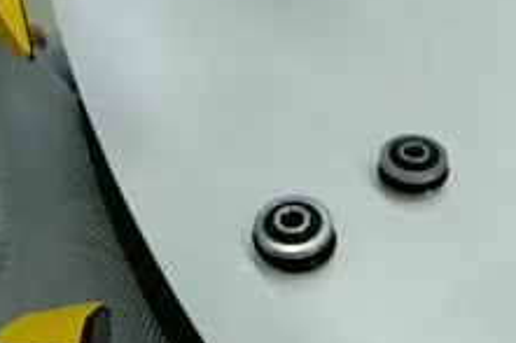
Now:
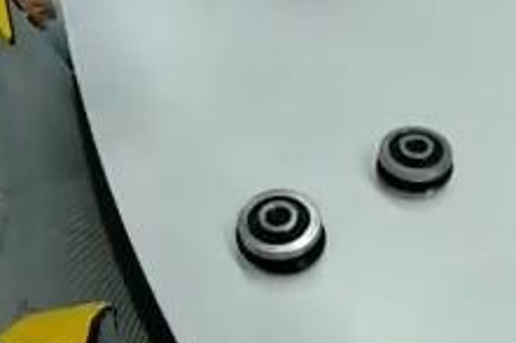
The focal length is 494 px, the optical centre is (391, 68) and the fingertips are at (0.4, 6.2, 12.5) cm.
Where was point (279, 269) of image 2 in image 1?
[293, 268]
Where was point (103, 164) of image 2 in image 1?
[116, 178]
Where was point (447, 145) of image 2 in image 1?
[442, 150]
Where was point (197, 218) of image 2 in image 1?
[213, 223]
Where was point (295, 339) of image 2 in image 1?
[311, 336]
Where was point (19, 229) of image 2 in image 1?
[38, 244]
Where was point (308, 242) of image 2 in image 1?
[320, 243]
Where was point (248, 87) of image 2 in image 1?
[251, 102]
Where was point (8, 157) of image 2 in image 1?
[22, 176]
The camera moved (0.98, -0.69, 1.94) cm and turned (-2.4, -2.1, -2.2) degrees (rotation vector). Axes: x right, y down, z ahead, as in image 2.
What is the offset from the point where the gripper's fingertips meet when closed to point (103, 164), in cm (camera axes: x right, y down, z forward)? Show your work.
Same point in image 1: (116, 178)
Lens distortion: too large to triangulate
Depth ≈ 26.6 cm
Right of the camera ≈ -17.9 cm
Down from the camera ≈ 6.0 cm
Offset = (right, down, depth) − fingertips = (-17.9, 6.0, 26.6) − (0.4, 6.2, 12.5) = (-18.3, -0.2, 14.1) cm
Between the fingers? no
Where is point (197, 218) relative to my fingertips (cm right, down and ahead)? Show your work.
Same point in image 1: (213, 223)
Lens distortion: significant, but it mostly cancels in the depth
With the camera's turn undone = (213, 223) rotated by (2.4, 2.1, 2.2) degrees = (230, 192)
Parallax in x = 230 − 197 = 33 px
Pixels from centre = 230 − 391 = -161 px
Depth = (focal length × move right − pixels from centre × move ahead) / parallax = (494 × 0.98 − (-161) × 1.94) / 33 = (484.12 − (-312.34)) / 33 = 796.46 / 33 = 24.1 cm
Right of the camera ≈ -10.4 cm
Down from the camera ≈ 8.0 cm
Offset = (right, down, depth) − fingertips = (-10.4, 8.0, 24.1) − (0.4, 6.2, 12.5) = (-10.8, 1.8, 11.6) cm
Between the fingers? no
